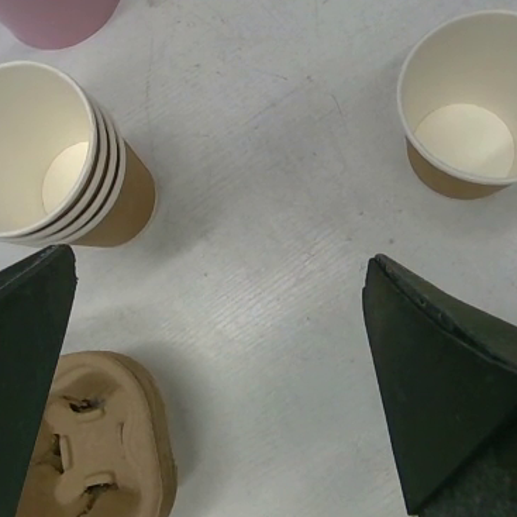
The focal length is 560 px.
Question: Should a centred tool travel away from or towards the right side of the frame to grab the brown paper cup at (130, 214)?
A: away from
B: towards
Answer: A: away from

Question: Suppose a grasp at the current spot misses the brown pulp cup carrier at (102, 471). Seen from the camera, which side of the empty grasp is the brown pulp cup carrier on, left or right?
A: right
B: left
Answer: B: left

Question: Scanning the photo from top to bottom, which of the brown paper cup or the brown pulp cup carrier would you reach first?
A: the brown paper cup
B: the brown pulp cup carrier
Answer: A: the brown paper cup

